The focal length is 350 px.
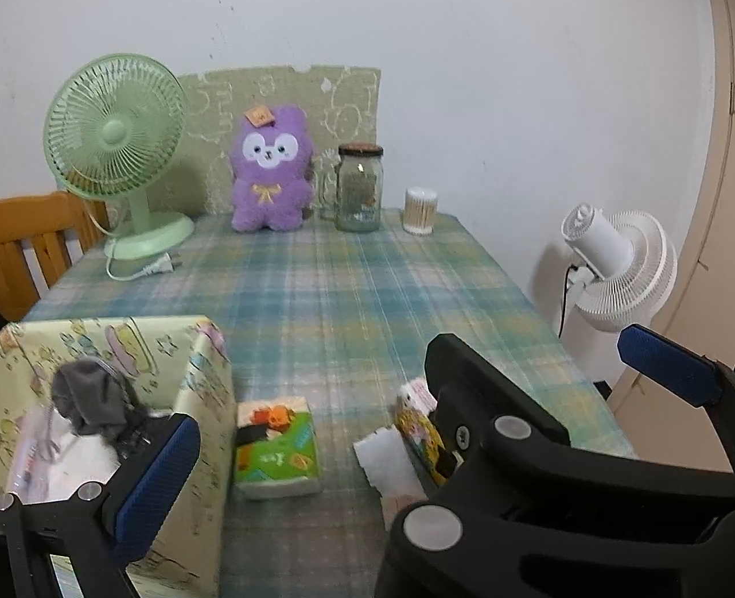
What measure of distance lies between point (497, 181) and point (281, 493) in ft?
2.275

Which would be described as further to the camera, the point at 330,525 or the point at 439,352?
the point at 330,525

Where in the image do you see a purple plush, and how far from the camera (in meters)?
(272, 174), 0.516 meters

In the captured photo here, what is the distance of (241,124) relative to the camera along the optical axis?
52.1 cm

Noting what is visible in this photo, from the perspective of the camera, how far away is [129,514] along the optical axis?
0.182 ft

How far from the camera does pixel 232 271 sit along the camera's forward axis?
444 mm

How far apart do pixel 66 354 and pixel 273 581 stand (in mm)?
212

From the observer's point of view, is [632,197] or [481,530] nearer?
[481,530]

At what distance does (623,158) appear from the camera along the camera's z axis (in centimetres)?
67.5

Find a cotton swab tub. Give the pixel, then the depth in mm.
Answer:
(420, 211), 566 mm

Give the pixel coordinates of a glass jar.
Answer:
[360,191]

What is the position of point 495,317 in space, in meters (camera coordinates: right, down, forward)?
(0.150, 0.021, 0.396)

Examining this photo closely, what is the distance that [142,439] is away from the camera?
0.163 m

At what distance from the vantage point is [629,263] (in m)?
0.578

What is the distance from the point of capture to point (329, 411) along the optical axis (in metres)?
0.269

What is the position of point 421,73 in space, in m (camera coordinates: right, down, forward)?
(0.105, -0.410, 0.546)

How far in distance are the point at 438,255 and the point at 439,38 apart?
41.3 centimetres

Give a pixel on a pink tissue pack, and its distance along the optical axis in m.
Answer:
(419, 432), 0.220 m

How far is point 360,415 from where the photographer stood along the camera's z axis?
0.268 meters

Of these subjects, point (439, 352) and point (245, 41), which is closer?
point (439, 352)

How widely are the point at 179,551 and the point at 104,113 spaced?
48.8 cm

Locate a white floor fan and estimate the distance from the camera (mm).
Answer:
[625, 277], 578 mm

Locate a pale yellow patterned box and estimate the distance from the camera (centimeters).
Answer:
(207, 430), 16.4 centimeters
